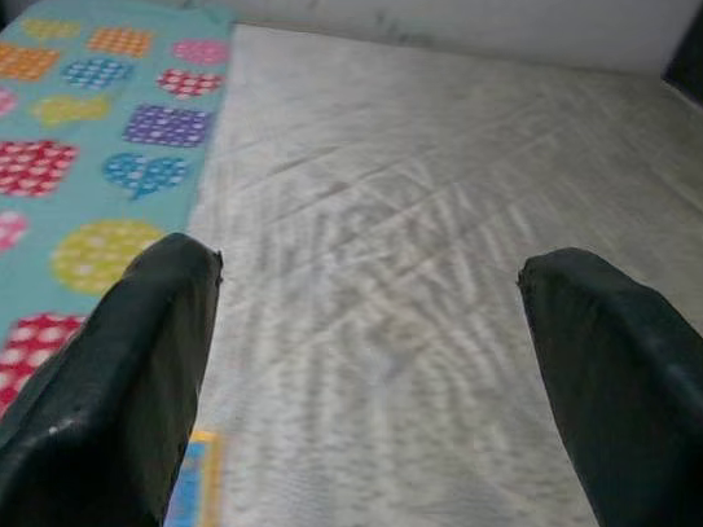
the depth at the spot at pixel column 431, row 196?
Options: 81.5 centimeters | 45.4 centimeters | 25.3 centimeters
81.5 centimeters

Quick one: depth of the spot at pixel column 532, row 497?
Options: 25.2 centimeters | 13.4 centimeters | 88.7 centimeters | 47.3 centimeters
47.3 centimeters

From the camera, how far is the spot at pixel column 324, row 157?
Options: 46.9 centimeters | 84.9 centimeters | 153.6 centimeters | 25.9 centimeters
84.9 centimeters

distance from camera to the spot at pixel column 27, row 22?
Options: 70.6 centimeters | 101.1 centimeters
101.1 centimeters

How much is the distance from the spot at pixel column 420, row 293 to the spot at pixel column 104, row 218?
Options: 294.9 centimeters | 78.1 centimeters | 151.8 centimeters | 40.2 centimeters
40.2 centimeters

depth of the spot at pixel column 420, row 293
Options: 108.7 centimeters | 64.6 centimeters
64.6 centimeters

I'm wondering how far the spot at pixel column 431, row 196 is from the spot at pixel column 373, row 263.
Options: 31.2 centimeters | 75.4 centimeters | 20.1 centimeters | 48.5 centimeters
20.1 centimeters

